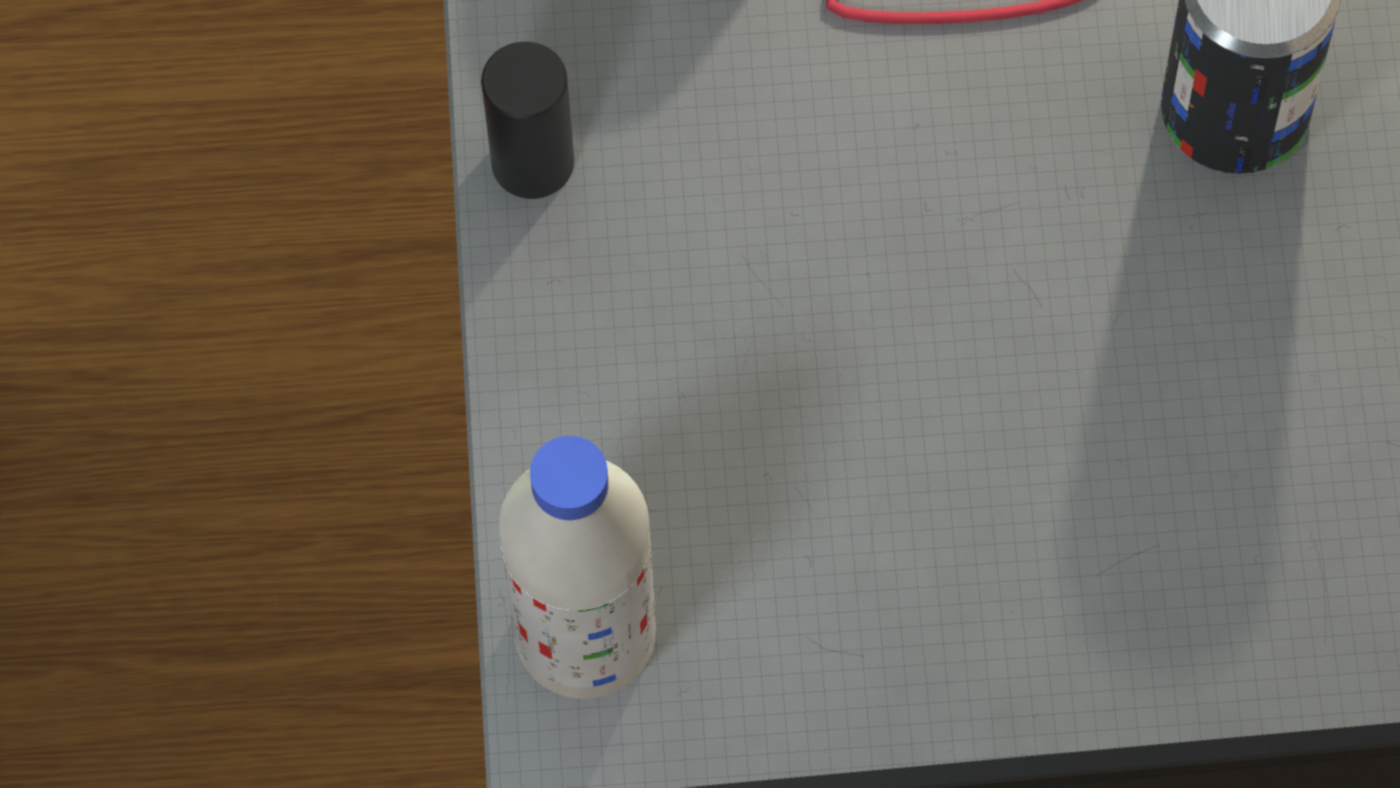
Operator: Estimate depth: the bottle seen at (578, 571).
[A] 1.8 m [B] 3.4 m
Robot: A
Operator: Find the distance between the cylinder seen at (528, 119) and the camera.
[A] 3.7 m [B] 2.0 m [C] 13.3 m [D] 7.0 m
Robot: B
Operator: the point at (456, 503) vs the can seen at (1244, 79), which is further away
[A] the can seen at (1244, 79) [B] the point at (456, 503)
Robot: B
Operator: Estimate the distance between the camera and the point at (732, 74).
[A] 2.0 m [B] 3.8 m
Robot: A
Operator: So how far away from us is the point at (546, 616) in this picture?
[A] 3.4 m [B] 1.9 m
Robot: B
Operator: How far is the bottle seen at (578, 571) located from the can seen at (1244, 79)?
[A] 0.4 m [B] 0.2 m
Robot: A
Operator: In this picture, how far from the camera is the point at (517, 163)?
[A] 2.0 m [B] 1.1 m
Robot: A
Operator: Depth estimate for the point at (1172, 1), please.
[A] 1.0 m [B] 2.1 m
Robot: B
